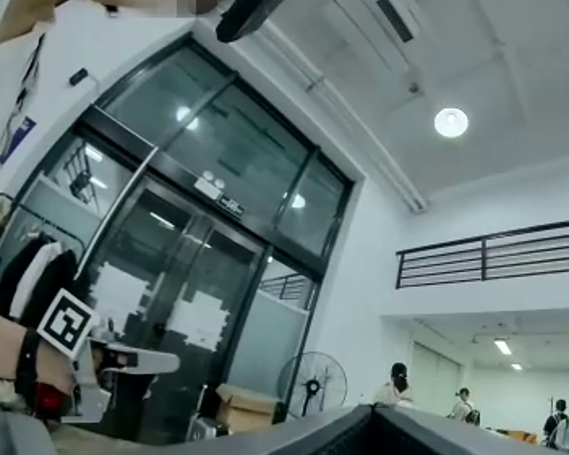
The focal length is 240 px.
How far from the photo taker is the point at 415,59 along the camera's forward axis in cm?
298.3

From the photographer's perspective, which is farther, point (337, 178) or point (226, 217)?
point (337, 178)

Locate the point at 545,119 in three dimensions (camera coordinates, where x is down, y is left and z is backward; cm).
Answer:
(-239.8, -435.4, -276.6)

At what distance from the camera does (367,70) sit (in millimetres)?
3888

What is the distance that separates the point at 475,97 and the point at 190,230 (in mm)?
4745

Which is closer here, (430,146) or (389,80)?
(389,80)

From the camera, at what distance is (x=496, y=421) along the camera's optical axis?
133.62 inches

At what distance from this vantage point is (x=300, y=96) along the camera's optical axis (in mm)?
3790

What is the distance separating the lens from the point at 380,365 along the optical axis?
3220 millimetres

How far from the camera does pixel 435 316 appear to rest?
2.84 metres

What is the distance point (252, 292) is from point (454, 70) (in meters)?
4.54

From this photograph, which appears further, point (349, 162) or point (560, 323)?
point (349, 162)

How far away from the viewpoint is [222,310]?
105.81 inches

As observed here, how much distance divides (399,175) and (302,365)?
3487 millimetres

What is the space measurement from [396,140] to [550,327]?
445.9cm

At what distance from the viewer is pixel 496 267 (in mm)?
2445

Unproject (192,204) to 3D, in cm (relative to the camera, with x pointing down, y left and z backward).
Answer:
(-25.9, 100.1, -282.4)

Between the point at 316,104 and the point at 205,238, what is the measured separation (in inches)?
105.55

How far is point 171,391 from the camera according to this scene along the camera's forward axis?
2139mm

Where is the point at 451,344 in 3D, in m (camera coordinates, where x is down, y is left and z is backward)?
(2.775, -3.918, -4.478)

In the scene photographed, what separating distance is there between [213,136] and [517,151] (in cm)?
483.1

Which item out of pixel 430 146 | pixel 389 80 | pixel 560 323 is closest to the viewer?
pixel 560 323

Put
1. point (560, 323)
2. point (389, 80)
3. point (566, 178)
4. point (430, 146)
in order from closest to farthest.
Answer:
point (560, 323) < point (566, 178) < point (389, 80) < point (430, 146)
